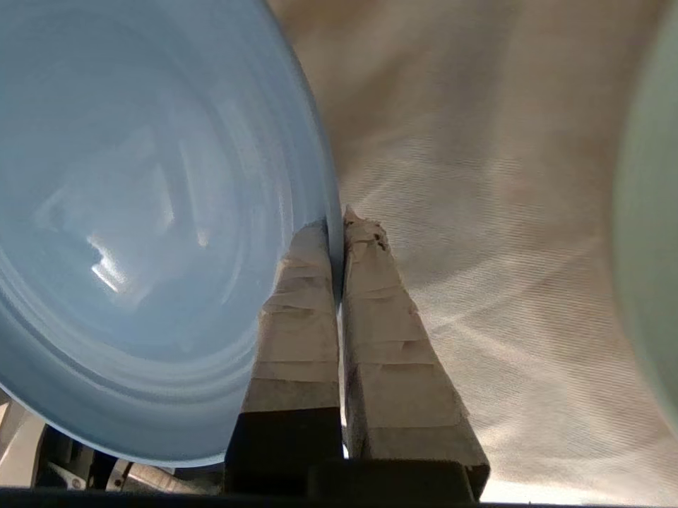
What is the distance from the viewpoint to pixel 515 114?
0.129 m

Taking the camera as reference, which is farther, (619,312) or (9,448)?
(9,448)

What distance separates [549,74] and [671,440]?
0.344 feet

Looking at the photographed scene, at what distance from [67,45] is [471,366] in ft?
0.567

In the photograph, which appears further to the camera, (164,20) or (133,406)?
(133,406)

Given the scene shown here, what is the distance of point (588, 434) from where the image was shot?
0.457ft

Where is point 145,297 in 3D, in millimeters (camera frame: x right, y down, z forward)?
(-79, 18, 178)

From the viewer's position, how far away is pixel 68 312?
18.4 centimetres

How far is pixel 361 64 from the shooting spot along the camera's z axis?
14.7 centimetres

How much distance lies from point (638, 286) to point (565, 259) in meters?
0.018

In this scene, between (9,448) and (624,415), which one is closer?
(624,415)

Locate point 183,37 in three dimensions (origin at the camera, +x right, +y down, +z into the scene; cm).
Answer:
(-4.6, -6.4, 13.0)

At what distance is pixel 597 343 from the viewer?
13.1cm

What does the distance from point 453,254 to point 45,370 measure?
17.0 centimetres

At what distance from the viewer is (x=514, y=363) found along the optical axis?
0.476 feet

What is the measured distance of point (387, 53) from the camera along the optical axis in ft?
0.467

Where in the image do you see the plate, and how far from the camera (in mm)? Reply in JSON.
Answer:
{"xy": [77, 212], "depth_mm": 174}

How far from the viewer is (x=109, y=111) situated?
0.153 metres
